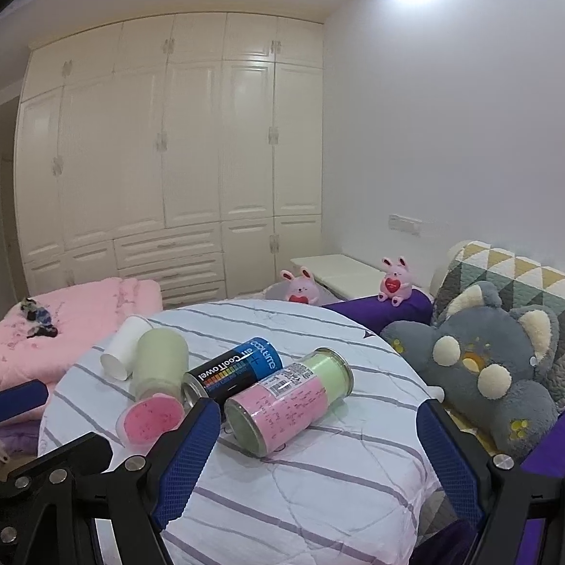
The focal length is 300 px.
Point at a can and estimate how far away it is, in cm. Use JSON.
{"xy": [264, 415], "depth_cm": 25.3}
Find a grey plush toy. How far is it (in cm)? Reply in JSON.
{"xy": [487, 354], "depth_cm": 70.2}
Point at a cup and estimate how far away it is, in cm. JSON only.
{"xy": [119, 356], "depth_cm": 34.9}
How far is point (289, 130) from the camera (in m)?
1.867
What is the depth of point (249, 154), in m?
1.831
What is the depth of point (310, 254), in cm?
236.6
